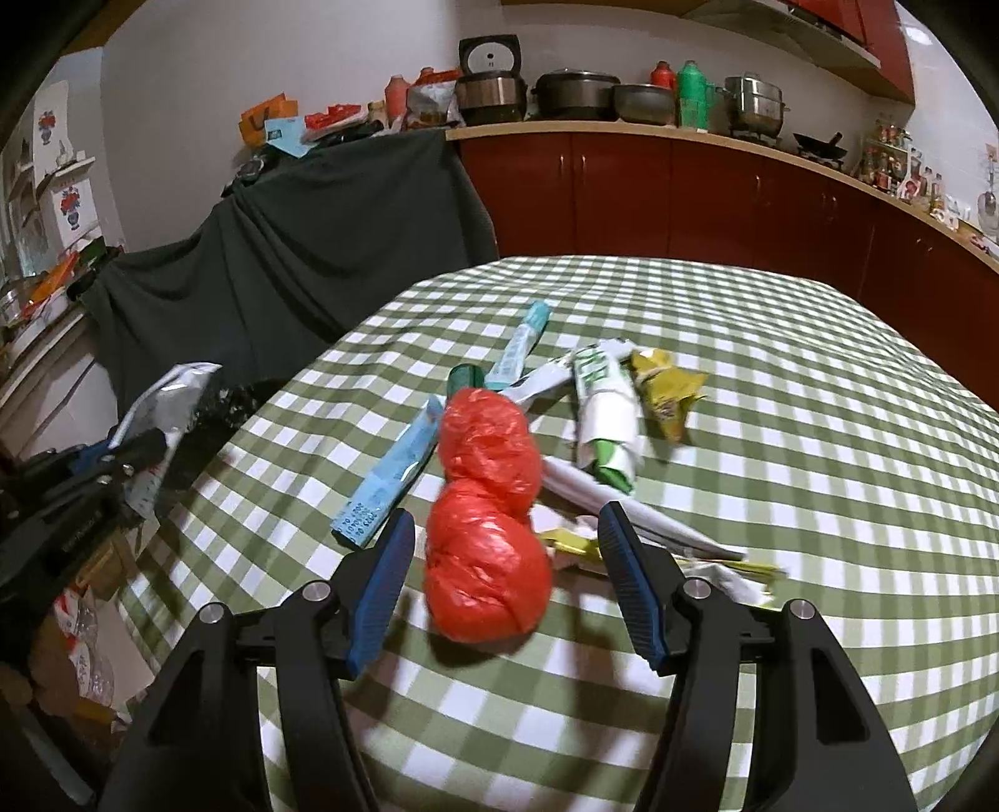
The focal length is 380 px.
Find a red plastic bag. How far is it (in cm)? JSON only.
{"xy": [487, 582], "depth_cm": 10.8}
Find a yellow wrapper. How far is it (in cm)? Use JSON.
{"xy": [667, 387], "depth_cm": 19.1}
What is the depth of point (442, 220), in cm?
115.6
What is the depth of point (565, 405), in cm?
21.7
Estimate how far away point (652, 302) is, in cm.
31.8
